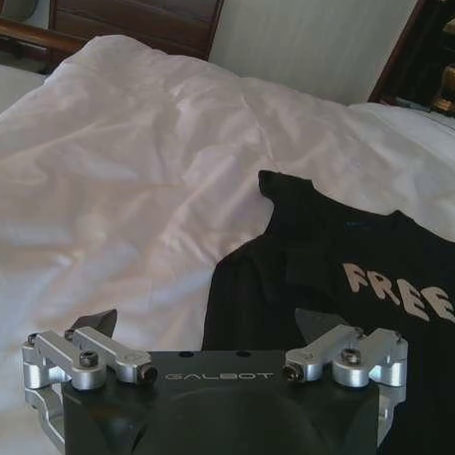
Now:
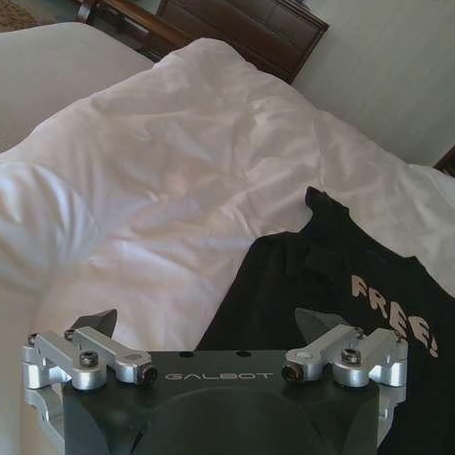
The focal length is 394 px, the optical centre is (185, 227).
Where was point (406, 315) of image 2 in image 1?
[419, 290]
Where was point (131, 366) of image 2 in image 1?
moved
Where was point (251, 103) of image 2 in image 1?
[169, 91]
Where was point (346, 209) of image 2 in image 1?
[308, 182]
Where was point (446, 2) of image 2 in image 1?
out of view
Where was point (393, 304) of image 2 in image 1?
[400, 282]
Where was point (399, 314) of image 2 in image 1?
[411, 292]
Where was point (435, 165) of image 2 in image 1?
[369, 99]
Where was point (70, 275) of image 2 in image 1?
out of view
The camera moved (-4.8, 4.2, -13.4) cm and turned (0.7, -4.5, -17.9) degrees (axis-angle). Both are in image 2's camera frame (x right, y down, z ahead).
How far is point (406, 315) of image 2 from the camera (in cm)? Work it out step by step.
Match in image 1: (419, 290)
Lens distortion: small
Without the rotation = (419, 290) rotated by (-0.7, 4.5, 17.9) degrees = (429, 376)
Disparity in y = 376 − 315 = 61 px
Pixels from centre = 376 − 227 = 149 px
Depth = (focal length × move down − pixels from centre × move ahead) ÷ disparity = (394 × 4.2 − 149 × (-13.4)) ÷ 61 = (1654.8 − (-1996.6)) ÷ 61 = 3651.4 ÷ 61 = 59.9 cm
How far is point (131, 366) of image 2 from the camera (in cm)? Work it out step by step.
Match in image 1: it moved, so can't triangulate
Depth ≈ 12.8 cm
